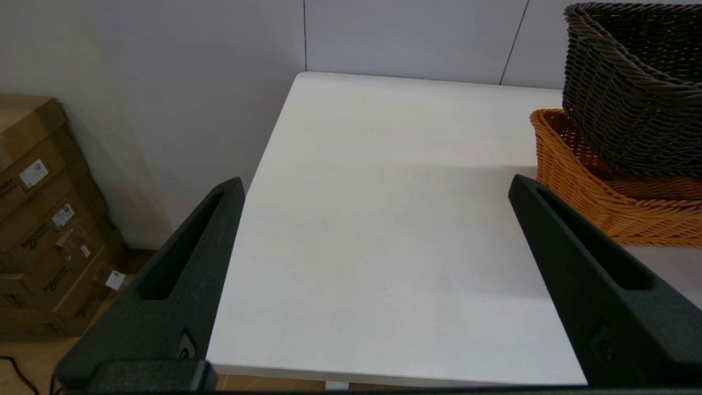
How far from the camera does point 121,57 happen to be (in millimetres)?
716

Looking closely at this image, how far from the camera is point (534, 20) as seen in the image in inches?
25.18

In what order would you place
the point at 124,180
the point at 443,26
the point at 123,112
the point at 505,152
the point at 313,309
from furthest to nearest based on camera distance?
1. the point at 124,180
2. the point at 123,112
3. the point at 443,26
4. the point at 505,152
5. the point at 313,309

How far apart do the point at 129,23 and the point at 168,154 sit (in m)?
0.310

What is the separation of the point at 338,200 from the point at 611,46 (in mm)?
310

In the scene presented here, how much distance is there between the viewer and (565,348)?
306mm

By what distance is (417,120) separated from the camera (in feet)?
1.937

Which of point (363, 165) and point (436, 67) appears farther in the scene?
point (436, 67)

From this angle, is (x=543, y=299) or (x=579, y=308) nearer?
(x=579, y=308)

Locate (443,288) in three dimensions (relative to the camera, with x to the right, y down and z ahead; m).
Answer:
(0.085, 0.084, 0.344)

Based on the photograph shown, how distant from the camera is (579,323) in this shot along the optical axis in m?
0.085

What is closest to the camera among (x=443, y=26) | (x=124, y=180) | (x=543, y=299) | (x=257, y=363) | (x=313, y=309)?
(x=257, y=363)

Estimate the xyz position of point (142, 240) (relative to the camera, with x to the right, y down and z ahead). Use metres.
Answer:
(-0.715, 0.128, 1.174)

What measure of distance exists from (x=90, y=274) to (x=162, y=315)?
1.230m

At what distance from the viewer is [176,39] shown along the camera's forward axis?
68.3 centimetres

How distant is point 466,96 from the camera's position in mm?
679

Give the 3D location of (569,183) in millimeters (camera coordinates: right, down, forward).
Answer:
(232, -21, 383)

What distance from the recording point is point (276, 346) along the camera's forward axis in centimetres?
29.0

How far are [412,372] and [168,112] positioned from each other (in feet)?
2.555

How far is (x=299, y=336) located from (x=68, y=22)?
2.661 feet

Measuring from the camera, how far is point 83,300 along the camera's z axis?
101.6cm

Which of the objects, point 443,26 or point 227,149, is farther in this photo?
point 227,149

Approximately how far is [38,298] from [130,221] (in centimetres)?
30.6
